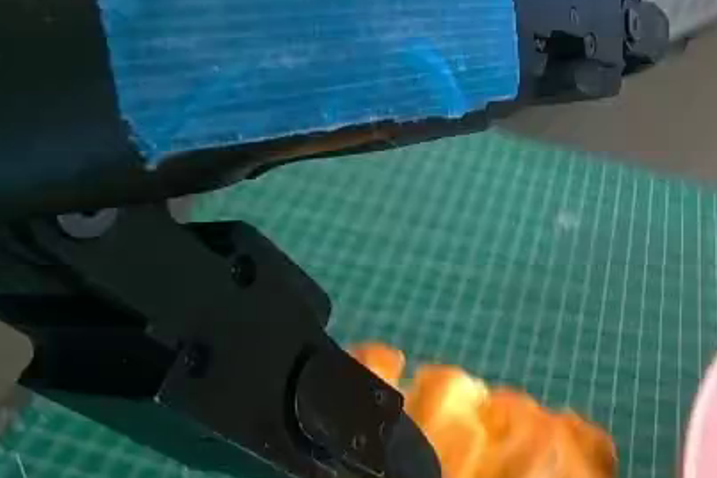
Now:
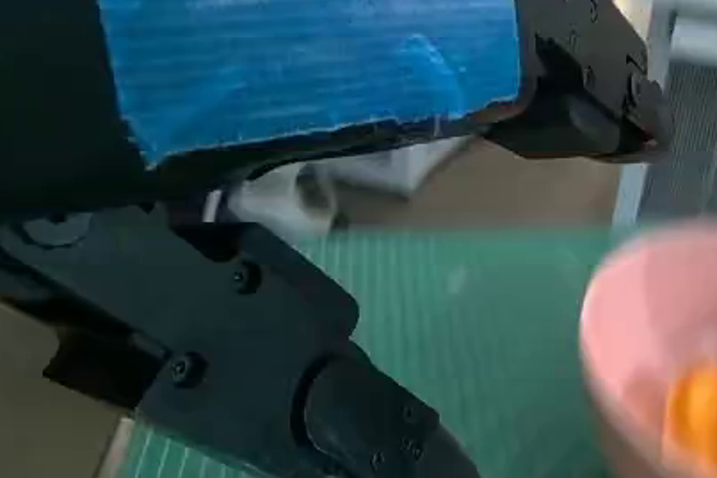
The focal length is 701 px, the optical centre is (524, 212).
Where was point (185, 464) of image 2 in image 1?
hidden
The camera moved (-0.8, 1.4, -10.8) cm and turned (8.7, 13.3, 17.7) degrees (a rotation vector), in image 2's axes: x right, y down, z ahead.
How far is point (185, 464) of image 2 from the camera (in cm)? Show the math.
Match in image 1: hidden, so can't triangulate
Estimated depth ≈ 32.9 cm
